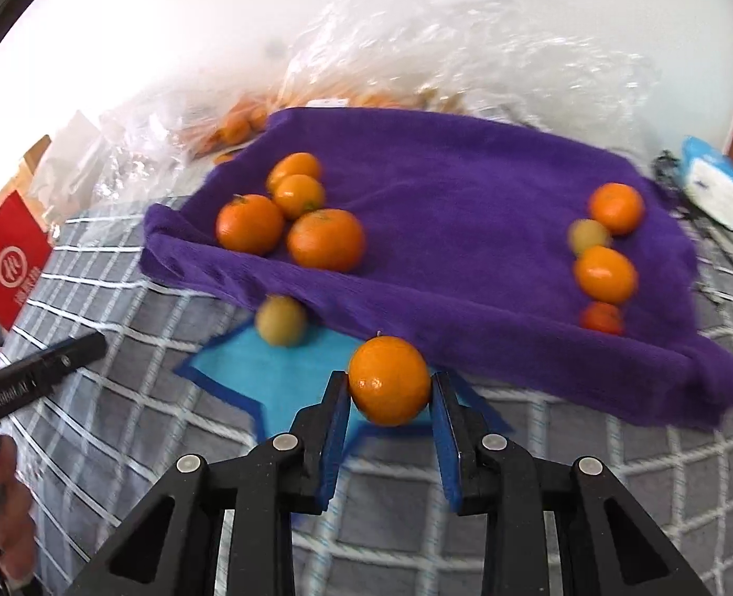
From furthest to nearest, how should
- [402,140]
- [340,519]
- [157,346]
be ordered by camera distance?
1. [402,140]
2. [157,346]
3. [340,519]

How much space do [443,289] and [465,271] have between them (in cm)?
1.8

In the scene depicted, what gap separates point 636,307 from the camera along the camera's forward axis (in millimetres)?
142

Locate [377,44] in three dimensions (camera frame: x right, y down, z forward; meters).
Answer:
(0.006, -0.286, 0.284)

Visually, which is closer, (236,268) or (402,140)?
(236,268)

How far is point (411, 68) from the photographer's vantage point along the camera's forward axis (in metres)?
0.29

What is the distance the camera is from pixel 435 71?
28.8 centimetres

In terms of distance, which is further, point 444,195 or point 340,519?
point 444,195

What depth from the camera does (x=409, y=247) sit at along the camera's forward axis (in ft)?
0.60

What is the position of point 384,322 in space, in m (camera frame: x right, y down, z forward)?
(0.008, 0.011, 0.141)

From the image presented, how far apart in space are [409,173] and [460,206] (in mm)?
52

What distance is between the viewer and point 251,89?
33.4 centimetres

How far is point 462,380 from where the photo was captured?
139mm

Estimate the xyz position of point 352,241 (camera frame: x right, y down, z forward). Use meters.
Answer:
(-0.008, -0.029, 0.168)

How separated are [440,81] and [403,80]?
0.04 meters

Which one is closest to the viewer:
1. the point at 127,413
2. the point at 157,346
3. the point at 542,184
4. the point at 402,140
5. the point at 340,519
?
the point at 340,519

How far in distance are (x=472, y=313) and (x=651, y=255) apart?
146mm

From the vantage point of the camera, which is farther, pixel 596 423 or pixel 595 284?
pixel 595 284

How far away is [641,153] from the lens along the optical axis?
0.24m

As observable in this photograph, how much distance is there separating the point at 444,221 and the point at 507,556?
183 mm

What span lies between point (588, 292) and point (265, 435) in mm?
181

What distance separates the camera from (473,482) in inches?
2.58

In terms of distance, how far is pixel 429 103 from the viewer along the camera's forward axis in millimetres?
274
